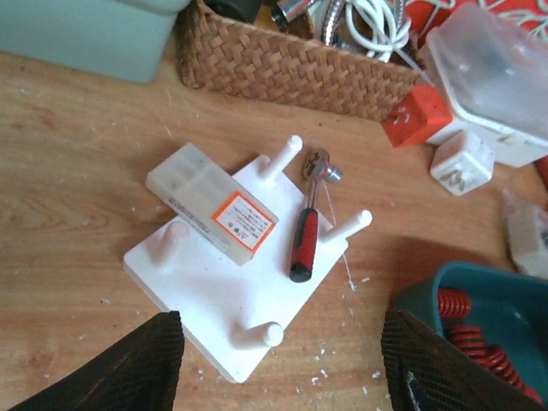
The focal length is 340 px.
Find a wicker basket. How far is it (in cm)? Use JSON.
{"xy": [227, 56], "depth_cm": 29.8}
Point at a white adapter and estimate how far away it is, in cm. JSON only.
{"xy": [463, 163], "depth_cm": 41.7}
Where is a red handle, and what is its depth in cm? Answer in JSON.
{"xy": [305, 240], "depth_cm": 27.5}
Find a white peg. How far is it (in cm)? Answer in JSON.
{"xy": [292, 147], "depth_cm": 26.0}
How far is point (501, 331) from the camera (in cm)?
38.0
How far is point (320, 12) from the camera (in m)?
0.330
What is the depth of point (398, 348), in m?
0.078
